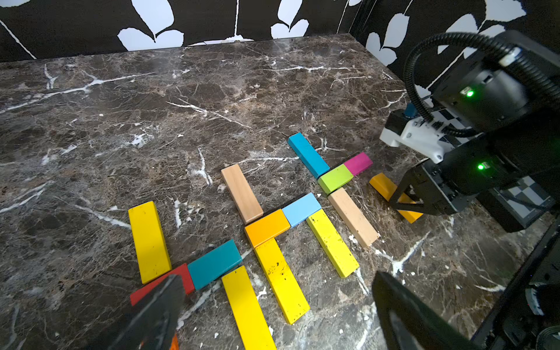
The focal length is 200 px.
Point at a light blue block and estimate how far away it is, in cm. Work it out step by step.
Pixel: (296, 212)
Endpoints: (286, 218), (317, 200)
Apparent size = √((317 − 286)² + (218 − 200)²) = 36 px
True size ≈ 5.8 cm
Distance from the camera = focal length × true size ÷ apparent size = 200 × 5.8 ÷ 36 = 32.2 cm
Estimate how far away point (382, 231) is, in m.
0.325
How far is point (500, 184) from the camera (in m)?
0.208
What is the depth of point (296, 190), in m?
0.334
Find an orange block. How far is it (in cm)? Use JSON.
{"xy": [380, 181], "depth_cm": 35.3}
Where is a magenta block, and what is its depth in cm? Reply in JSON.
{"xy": [358, 163], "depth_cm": 37.4}
